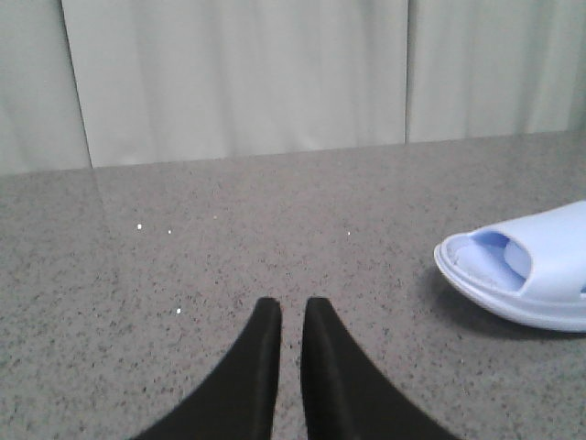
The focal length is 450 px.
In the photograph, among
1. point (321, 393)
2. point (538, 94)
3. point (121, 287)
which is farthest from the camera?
point (538, 94)

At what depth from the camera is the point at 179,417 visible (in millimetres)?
65

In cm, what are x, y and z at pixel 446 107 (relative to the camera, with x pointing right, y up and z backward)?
(21.9, 13.4, -64.9)

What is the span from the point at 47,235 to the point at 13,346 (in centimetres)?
16.0

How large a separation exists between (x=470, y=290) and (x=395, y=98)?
408mm

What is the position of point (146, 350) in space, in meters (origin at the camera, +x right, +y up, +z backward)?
(-0.093, -0.094, -0.287)

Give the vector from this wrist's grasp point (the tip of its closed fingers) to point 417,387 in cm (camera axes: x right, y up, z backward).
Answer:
(7.0, -7.0, -13.7)

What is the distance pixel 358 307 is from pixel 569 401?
131 mm

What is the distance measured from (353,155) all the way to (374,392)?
21.69 inches

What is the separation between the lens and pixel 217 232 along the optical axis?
0.426 metres

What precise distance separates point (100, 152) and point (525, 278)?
50.9 cm

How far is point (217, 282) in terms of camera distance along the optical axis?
351mm

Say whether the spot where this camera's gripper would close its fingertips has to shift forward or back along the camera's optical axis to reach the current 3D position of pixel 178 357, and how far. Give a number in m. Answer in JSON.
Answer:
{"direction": "forward", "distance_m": 0.164}

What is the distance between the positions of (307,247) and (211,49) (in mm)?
314

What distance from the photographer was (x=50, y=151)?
0.581 metres

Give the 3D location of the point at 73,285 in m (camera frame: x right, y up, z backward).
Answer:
(-0.171, -0.065, -0.354)

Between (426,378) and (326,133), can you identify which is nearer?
(426,378)

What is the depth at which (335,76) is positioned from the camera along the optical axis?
60.6 cm

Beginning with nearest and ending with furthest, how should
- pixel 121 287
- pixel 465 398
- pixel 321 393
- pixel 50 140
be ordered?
pixel 321 393 → pixel 465 398 → pixel 121 287 → pixel 50 140

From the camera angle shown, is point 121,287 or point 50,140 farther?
point 50,140

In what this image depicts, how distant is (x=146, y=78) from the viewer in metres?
0.558

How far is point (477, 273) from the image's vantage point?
0.304 meters

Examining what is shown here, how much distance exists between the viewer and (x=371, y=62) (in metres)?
0.614

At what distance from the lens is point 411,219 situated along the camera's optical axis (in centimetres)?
43.7

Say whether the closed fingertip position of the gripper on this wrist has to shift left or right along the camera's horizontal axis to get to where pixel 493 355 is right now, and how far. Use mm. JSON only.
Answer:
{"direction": "right", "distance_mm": 121}

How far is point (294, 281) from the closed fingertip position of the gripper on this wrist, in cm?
23.4

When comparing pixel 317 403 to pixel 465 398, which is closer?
pixel 317 403
